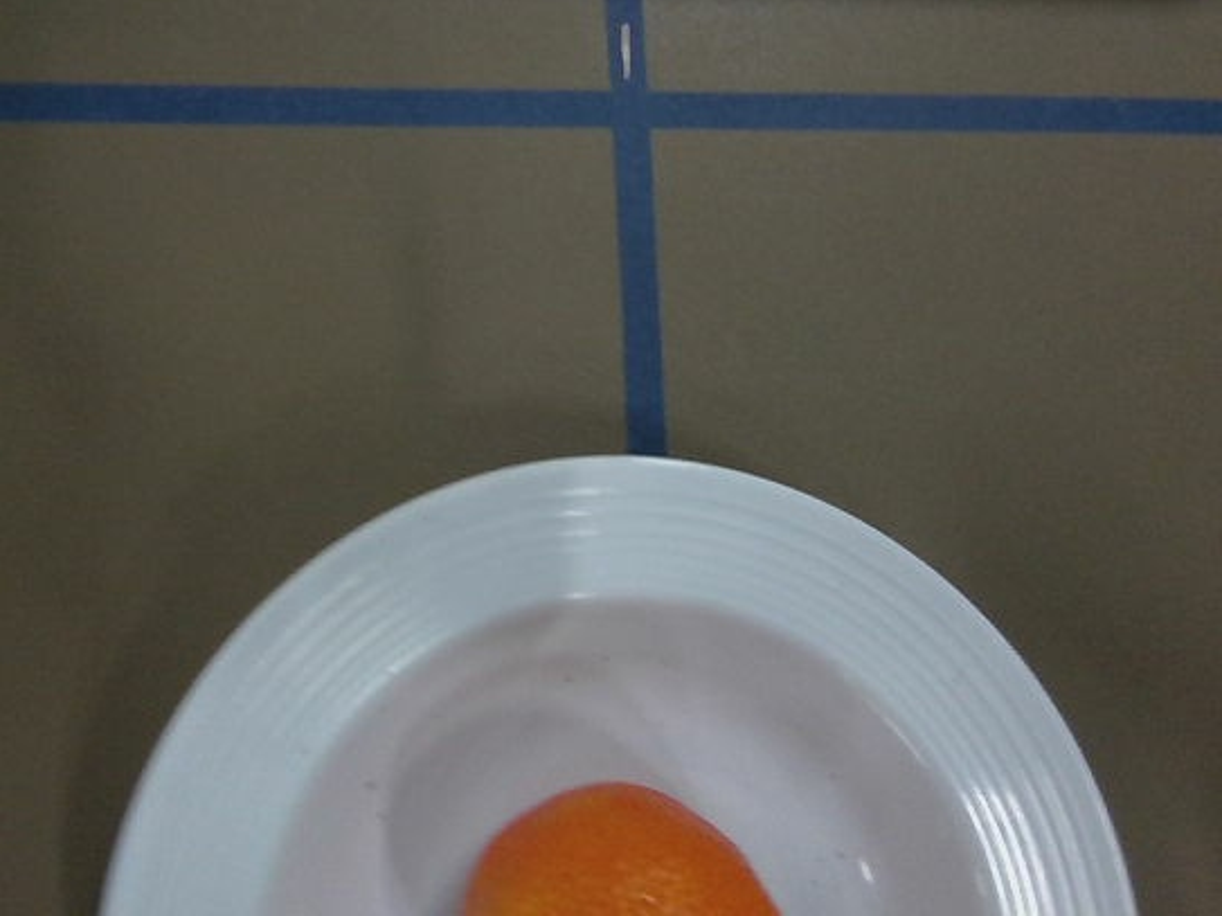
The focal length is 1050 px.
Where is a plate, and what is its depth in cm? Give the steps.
Pixel: (685, 629)
Edges: (194, 686), (1040, 686)
Size in pixels = 1040 − 194 = 846 px
Real size ≈ 17.8 cm
Distance from the camera = focal length × real size / size in pixels = 1050 × 17.8 / 846 = 22.1 cm
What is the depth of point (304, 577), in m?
0.215
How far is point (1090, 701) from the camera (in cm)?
26.2
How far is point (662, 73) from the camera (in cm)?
27.7
